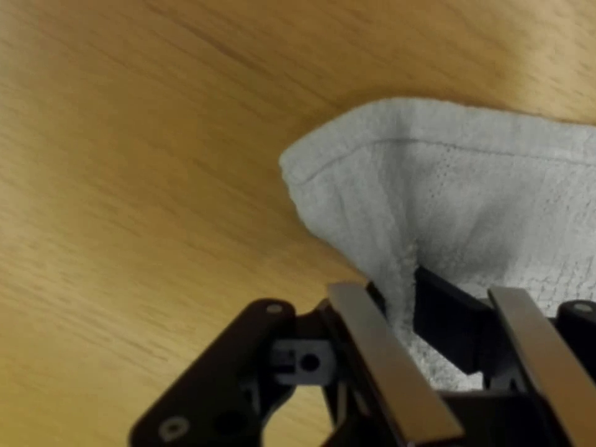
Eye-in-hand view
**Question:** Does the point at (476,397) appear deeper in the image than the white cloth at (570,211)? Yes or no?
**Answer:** no

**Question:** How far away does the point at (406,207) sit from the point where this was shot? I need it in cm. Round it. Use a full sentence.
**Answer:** The point at (406,207) sits 15 cm from the camera.

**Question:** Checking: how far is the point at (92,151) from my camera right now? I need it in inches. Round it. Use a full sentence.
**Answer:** From where the picture was taken, the point at (92,151) is about 6 in away.

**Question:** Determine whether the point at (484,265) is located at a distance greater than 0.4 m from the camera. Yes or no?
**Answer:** no

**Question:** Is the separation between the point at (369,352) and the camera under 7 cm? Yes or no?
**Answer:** no

